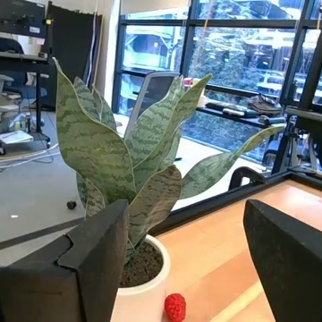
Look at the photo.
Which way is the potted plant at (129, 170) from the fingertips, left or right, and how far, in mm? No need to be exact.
left: 31 millimetres

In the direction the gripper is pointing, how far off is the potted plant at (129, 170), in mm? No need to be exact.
90 millimetres

